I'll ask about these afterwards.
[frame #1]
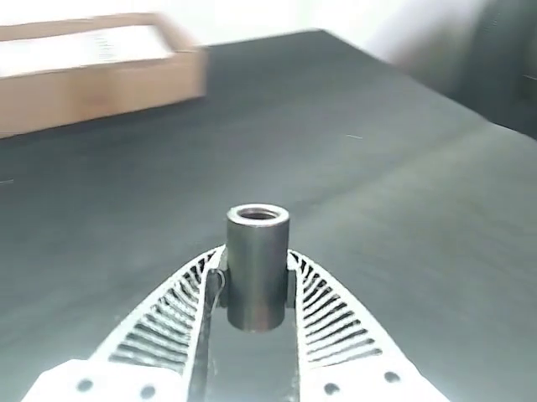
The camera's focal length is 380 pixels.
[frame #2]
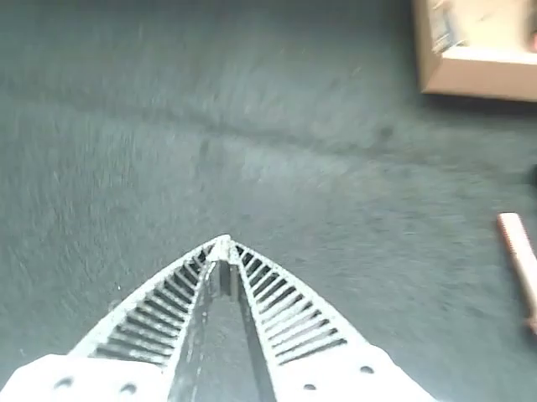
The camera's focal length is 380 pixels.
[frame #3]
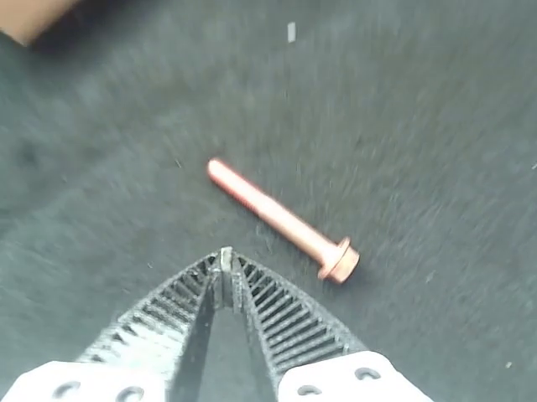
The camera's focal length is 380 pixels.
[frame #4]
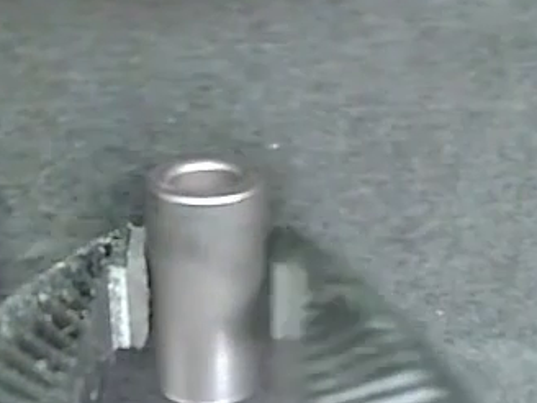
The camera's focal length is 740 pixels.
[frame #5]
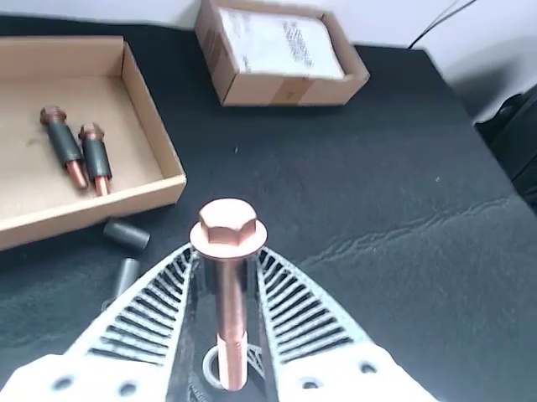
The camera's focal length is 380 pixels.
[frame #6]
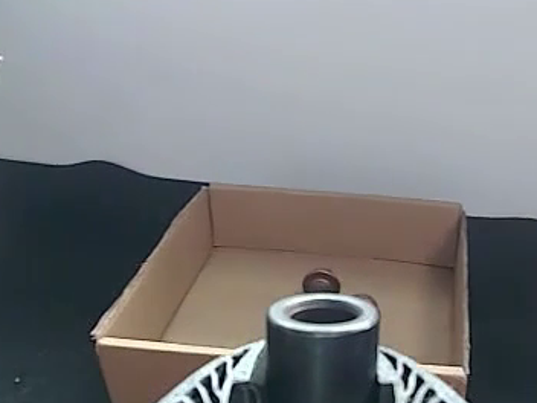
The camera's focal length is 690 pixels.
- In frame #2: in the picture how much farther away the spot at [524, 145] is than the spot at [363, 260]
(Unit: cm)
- 4.5 centimetres
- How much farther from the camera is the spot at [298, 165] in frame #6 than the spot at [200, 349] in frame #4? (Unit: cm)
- 37.8 centimetres
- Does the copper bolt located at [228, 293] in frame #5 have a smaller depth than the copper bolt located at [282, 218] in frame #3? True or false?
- true
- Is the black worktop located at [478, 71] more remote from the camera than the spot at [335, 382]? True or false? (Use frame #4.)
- true
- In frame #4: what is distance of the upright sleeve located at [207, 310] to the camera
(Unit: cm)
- 11.6 centimetres
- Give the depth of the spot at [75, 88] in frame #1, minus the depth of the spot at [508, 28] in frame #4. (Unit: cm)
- 25.7 centimetres
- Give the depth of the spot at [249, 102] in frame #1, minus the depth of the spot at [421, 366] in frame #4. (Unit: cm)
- 33.5 centimetres
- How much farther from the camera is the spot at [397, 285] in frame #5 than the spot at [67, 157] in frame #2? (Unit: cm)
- 17.7 centimetres
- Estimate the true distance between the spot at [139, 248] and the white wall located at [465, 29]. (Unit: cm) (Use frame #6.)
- 24.3 centimetres
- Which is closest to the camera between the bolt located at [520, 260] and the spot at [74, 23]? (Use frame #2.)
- the bolt located at [520, 260]
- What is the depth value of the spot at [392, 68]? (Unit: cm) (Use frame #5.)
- 71.9 centimetres
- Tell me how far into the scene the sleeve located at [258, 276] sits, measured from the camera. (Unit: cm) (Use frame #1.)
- 12.0 centimetres
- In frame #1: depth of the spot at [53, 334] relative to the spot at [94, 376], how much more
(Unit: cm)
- 15.3 centimetres
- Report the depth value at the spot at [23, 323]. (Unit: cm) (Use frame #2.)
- 22.5 centimetres
